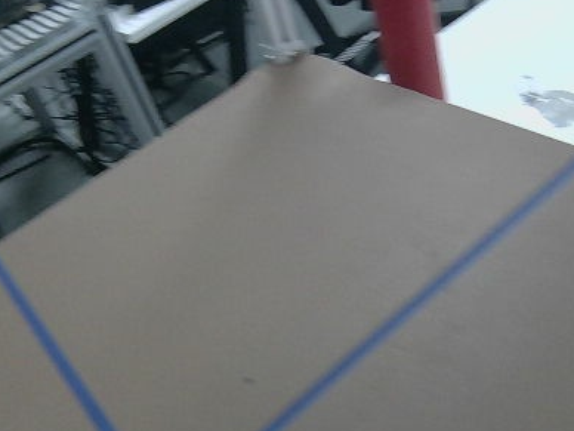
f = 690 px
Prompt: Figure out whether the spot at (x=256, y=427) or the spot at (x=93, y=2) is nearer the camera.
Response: the spot at (x=256, y=427)

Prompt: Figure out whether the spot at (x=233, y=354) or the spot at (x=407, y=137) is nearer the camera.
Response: the spot at (x=233, y=354)

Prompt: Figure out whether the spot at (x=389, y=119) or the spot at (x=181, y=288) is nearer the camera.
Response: the spot at (x=181, y=288)

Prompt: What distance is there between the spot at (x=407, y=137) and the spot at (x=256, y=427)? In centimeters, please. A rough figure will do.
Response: 27 cm

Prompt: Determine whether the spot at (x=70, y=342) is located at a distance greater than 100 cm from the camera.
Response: no

